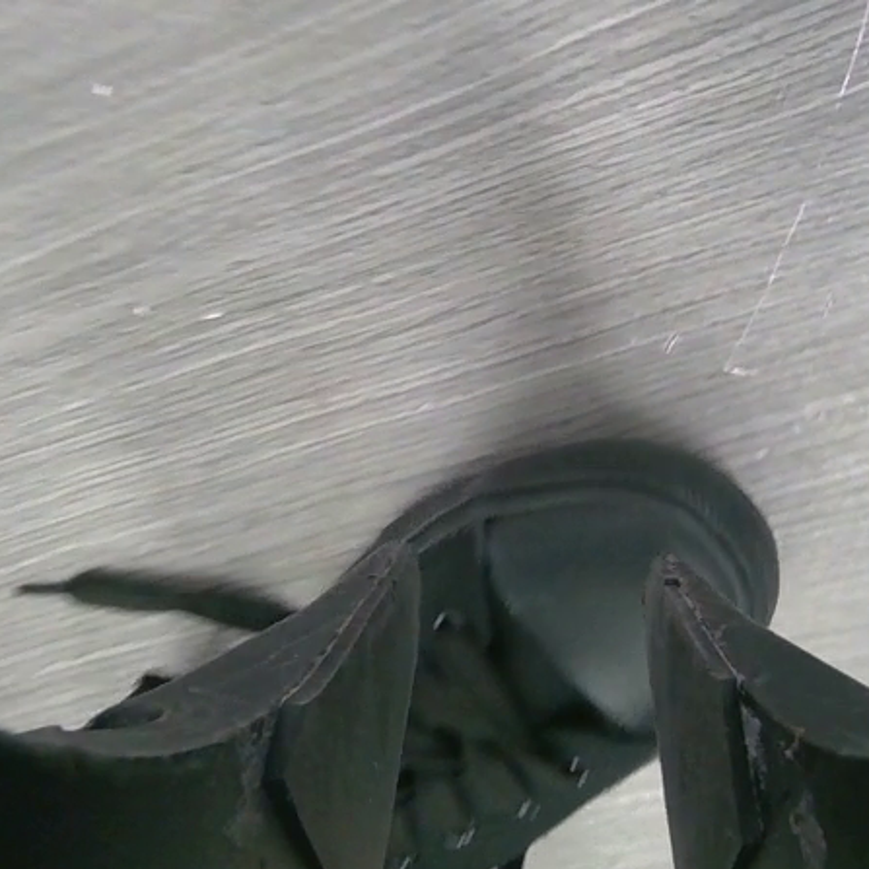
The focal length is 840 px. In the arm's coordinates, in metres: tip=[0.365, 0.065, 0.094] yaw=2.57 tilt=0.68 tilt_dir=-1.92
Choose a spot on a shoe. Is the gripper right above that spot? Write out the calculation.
Shoe: at (537, 539)
Spot straight below the gripper: (572, 489)
Offset right in the image ~ -0.007 m
Offset up in the image ~ -0.010 m
Image right, in the arm's axes = (cos(yaw), sin(yaw)) = (cos(2.57), sin(2.57)) = (-0.841, 0.541)
Image up, in the arm's axes = (-sin(yaw), cos(yaw)) = (-0.541, -0.841)
Move = offset right * image right + offset up * image up = -0.007 * (-0.841, 0.541) + (-0.010) * (-0.541, -0.841) = (0.011, 0.005) m
New position = tip + move = (0.365, 0.065) + (0.011, 0.005) = (0.376, 0.070) m
Distance to move = sqrt(0.011**2 + 0.005**2) = 0.012 m
Lined up (within 0.02 m)? 0.012 < 0.02, so yes
